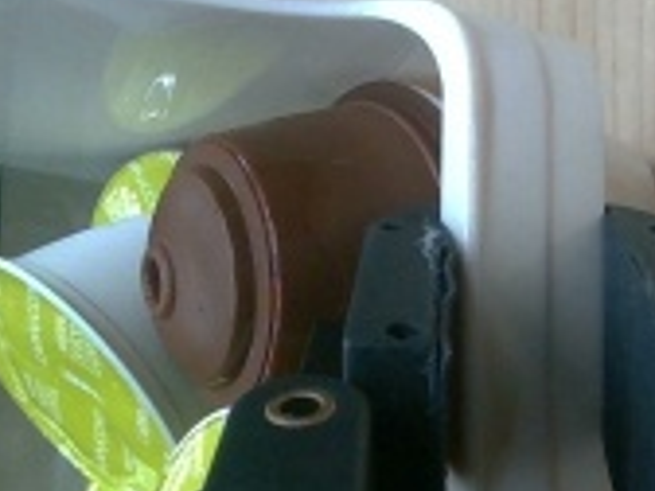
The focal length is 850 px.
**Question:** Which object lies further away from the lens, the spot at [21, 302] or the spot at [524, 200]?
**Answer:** the spot at [21, 302]

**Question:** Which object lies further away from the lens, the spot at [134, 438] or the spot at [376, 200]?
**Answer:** the spot at [134, 438]

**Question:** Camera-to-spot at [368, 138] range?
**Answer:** 97 millimeters

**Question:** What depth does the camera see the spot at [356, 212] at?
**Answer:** 93 millimeters

